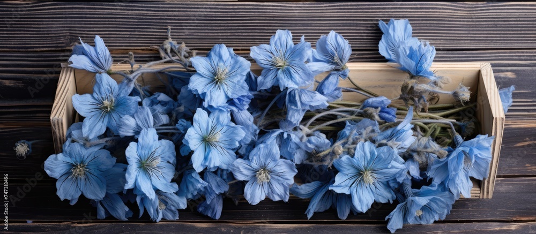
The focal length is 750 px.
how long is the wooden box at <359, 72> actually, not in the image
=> 32.1 cm
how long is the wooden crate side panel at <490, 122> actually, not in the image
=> 9.5 cm
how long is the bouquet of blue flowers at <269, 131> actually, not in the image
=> 28.9 cm
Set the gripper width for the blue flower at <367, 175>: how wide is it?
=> 4.3 cm
